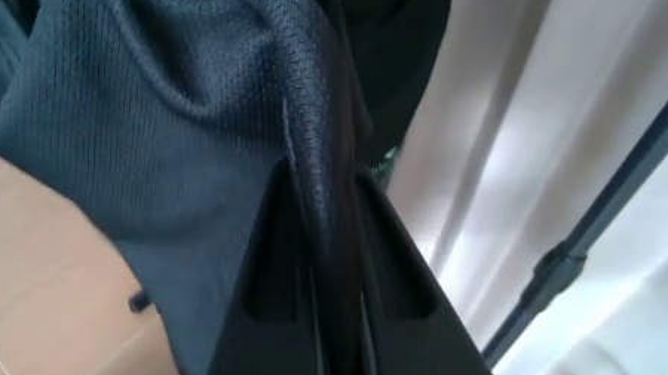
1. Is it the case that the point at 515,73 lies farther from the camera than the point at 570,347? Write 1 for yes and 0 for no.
0
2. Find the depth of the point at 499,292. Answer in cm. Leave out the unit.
104.0
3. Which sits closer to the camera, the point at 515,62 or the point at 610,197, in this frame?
point at 610,197
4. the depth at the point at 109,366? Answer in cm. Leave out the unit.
104.7
